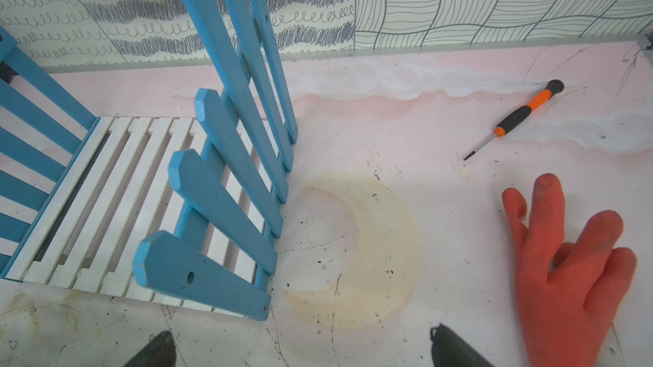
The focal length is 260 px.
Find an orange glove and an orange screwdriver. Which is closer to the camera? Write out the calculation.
Orange glove: at (568, 299), depth ≈ 19.0 cm
Orange screwdriver: at (555, 85), depth ≈ 29.0 cm
Comparison: 19.0 < 29.0
Closer to the camera: orange glove
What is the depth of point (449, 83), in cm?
33.2
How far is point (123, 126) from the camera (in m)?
0.351
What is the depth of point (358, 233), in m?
0.264
